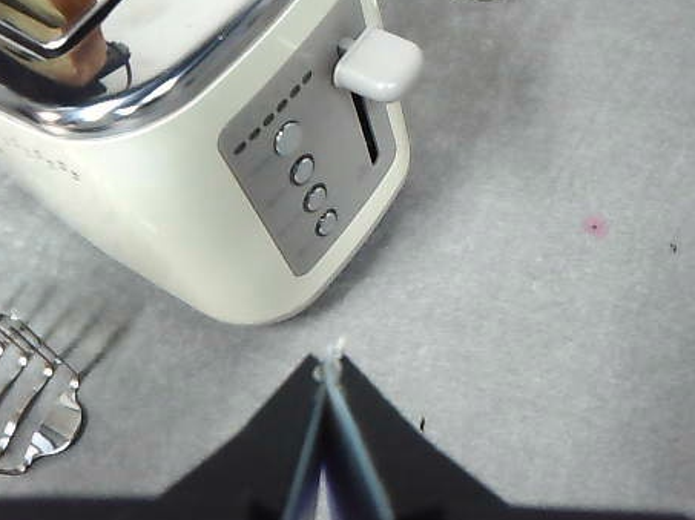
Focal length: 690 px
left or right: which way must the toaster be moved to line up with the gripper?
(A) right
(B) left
A

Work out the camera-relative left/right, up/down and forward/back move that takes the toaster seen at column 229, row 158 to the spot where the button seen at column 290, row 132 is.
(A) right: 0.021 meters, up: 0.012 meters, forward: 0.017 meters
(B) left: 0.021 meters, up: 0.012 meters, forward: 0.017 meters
A

